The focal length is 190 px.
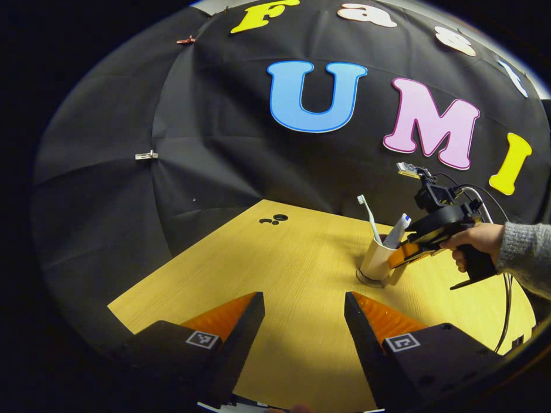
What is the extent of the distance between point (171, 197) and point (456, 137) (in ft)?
3.83

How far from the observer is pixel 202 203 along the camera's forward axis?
31.89 inches

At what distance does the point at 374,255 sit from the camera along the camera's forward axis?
37.0 centimetres

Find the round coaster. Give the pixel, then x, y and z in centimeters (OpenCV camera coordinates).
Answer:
[367,282], at (21.4, 21.1, 38.0)

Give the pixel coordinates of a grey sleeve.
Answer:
(543, 254)

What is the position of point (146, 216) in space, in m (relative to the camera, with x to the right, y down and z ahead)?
(-0.549, 0.041, 0.658)

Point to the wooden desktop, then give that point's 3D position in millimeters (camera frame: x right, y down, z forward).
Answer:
(285, 272), at (20, 179, 424)

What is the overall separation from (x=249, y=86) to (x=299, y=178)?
0.47 metres

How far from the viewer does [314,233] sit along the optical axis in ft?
2.02

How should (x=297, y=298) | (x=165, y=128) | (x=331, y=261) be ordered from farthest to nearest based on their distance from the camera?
1. (x=165, y=128)
2. (x=331, y=261)
3. (x=297, y=298)

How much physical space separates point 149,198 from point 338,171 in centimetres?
76.9

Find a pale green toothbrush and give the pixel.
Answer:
(368, 216)

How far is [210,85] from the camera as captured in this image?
613mm

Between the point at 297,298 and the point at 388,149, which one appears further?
the point at 388,149

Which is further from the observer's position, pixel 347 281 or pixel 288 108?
pixel 288 108

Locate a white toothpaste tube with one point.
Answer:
(396,230)

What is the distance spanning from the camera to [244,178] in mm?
797

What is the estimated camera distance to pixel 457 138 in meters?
0.39

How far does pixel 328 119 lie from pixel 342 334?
2.221 feet

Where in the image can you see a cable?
(507, 312)

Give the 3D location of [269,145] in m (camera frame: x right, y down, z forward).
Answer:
(-0.029, -0.266, 0.696)

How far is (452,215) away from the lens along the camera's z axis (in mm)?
189

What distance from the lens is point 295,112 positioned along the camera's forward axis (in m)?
0.58
